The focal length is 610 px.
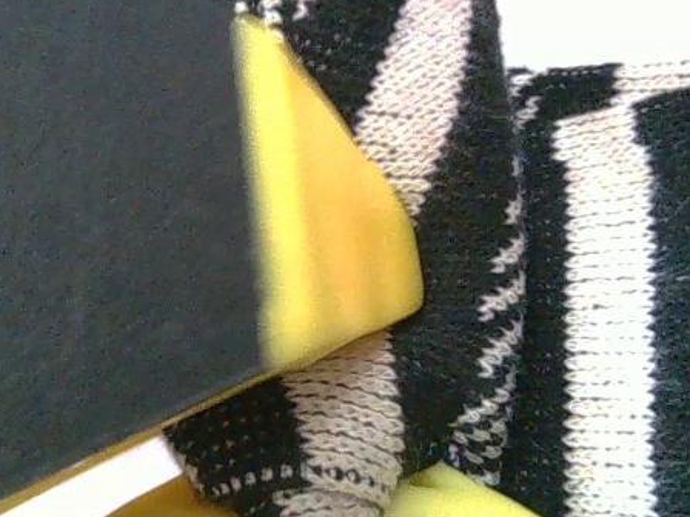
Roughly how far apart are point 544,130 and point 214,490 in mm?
74

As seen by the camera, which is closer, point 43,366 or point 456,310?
point 43,366

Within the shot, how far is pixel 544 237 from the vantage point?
0.094 meters

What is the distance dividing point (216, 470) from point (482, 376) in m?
0.036

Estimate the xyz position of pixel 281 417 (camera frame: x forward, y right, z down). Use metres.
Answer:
(0.067, -0.007, 0.018)

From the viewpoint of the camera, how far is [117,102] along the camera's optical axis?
4.7cm

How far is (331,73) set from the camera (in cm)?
7.5

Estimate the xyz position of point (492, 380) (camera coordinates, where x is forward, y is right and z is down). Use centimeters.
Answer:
(8.0, 1.9, 1.6)

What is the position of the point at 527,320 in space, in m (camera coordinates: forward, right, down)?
(0.091, 0.027, 0.009)

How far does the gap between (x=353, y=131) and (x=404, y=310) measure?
2.3 cm

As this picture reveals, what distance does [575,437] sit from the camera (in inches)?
3.27

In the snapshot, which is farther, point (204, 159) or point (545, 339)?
point (545, 339)

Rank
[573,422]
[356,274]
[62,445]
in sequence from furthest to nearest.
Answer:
[573,422], [356,274], [62,445]

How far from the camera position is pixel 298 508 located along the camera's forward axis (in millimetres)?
63

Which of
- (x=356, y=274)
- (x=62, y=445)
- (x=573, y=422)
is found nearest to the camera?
(x=62, y=445)

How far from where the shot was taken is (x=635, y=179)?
9.1cm

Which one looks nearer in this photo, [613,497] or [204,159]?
[204,159]

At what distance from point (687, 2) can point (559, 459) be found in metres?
0.073

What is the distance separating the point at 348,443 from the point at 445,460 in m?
0.021

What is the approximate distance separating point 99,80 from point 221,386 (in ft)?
0.084

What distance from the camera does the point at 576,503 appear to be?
80 millimetres

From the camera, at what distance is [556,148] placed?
0.098 meters

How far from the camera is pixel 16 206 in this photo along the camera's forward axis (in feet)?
0.131
